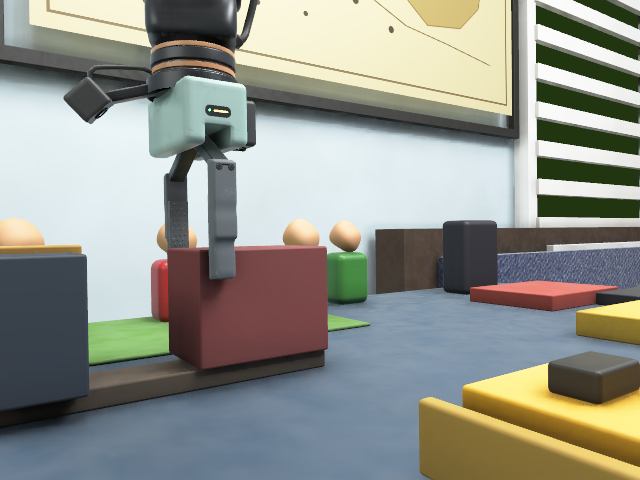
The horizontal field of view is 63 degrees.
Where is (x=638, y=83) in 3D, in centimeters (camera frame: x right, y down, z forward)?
(145.9, -71.7, 238.3)

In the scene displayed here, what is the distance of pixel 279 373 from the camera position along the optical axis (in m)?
0.41

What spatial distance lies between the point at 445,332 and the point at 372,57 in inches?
42.14

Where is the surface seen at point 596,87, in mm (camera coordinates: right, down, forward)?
(1106, -610, 2082)

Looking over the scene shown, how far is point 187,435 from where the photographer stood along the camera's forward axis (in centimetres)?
28.7

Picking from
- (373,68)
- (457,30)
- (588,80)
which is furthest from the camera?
(588,80)

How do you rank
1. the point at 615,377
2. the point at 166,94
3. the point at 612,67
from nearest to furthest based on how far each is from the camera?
the point at 615,377
the point at 166,94
the point at 612,67

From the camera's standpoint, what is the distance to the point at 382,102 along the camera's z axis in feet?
5.08

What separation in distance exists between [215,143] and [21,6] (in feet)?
2.92

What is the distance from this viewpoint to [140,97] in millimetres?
383

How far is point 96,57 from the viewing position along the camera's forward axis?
3.598 ft

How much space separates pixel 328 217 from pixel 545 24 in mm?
1239

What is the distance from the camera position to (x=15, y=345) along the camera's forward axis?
287 millimetres

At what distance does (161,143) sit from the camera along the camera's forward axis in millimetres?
392

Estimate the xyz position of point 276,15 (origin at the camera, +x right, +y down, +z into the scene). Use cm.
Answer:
(-10.7, -55.1, 127.6)

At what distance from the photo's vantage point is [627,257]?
1.99 meters

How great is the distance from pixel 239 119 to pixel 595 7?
2.34m

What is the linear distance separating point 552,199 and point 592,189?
0.21 meters

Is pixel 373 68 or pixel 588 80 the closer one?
pixel 373 68

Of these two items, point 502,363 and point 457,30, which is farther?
point 457,30

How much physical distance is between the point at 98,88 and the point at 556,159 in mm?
1977

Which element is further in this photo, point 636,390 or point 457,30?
point 457,30

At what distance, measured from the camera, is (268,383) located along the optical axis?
38.4 cm
